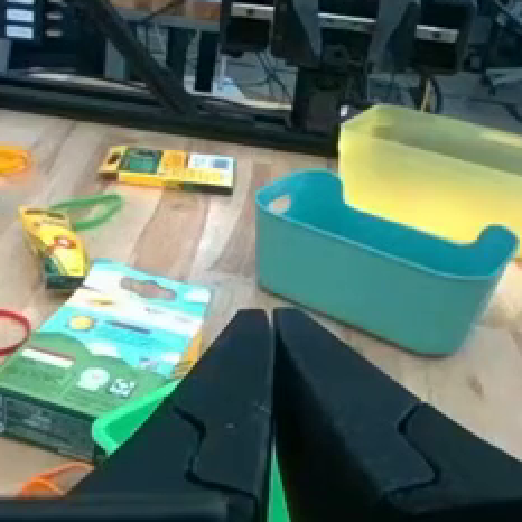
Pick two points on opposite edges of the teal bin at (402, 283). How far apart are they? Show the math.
Physical size ≈ 14.3 cm
Edge pixels: (258, 225), (490, 299)
Size in pixels = √((490 − 258)² + (299 − 225)²) = 244 px
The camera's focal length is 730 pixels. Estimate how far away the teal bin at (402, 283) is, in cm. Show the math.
Distance from the camera = focal length × physical size ÷ size in pixels = 730 × 14.3 ÷ 244 = 42.8 cm
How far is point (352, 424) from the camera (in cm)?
7.0
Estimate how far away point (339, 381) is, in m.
0.079
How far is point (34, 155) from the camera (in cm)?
66.1
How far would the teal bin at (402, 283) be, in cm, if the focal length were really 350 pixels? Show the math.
Distance from the camera = focal length × physical size ÷ size in pixels = 350 × 14.3 ÷ 244 = 20.5 cm
